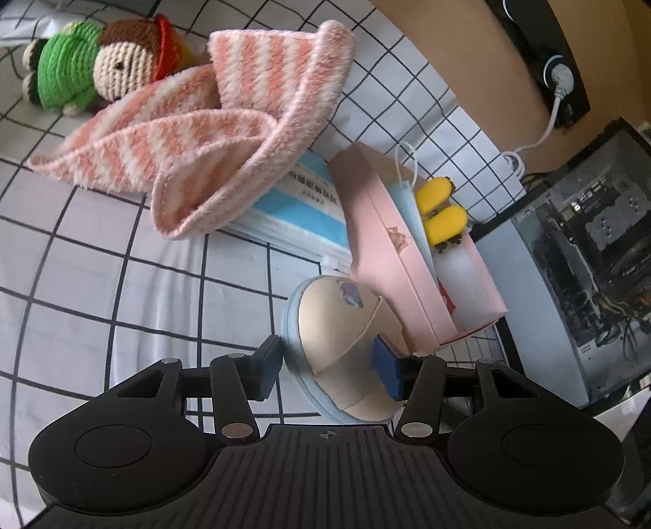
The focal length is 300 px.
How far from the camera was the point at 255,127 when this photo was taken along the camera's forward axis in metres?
0.136

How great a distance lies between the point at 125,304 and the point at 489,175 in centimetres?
45.7

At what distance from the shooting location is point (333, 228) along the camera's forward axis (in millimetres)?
207

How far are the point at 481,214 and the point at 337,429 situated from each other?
1.546 feet

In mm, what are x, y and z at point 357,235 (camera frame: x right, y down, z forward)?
(22, -28, 237)

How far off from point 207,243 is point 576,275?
17.86 inches

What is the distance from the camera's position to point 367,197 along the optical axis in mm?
240

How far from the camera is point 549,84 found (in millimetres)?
267

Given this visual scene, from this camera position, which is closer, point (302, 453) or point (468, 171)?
point (302, 453)

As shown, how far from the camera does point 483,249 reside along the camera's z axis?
45.2 centimetres

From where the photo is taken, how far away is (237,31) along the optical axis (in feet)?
0.394

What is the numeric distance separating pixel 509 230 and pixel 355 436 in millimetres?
469

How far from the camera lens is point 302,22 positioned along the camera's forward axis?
219 millimetres

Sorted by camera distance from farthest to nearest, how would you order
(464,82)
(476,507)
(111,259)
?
(464,82) → (111,259) → (476,507)

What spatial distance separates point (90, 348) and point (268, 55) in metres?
0.163

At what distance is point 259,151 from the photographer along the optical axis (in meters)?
0.130

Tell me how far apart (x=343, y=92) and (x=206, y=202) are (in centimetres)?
22.4

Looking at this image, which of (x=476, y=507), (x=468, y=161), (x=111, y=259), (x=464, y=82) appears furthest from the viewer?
(x=468, y=161)

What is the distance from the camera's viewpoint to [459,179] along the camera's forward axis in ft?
1.305

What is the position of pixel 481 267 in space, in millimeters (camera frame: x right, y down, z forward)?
(189, -5, 342)

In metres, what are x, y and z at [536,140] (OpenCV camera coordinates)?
(0.335, -0.212, 0.374)

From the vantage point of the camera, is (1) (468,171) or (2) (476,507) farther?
(1) (468,171)
